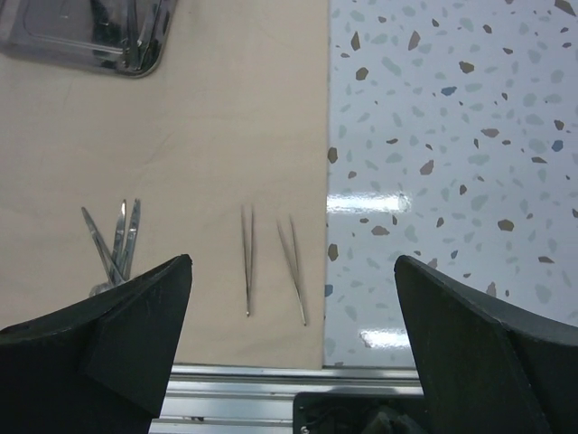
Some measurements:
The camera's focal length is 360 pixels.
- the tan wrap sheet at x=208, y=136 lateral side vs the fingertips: Left.
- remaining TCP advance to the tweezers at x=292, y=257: 16cm.
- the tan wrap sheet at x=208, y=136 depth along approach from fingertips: 29cm.
